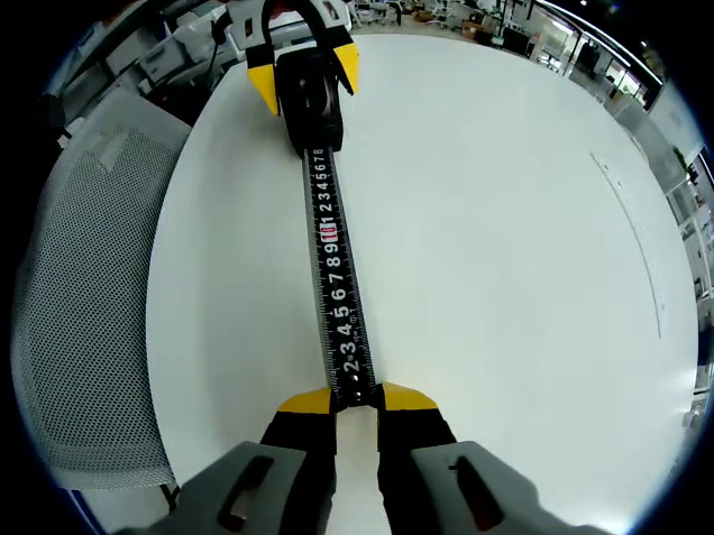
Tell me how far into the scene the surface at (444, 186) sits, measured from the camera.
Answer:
Its depth is about 168 mm.
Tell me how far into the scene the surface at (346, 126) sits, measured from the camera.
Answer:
Its depth is about 199 mm.
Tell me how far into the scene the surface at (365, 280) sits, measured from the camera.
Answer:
Its depth is about 146 mm.
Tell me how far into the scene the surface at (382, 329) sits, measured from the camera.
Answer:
Its depth is about 135 mm.
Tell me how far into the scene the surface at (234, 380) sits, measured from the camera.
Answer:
Its depth is about 128 mm.
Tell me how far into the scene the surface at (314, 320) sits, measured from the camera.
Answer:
Its depth is about 139 mm.
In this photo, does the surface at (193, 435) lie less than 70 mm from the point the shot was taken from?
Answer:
no
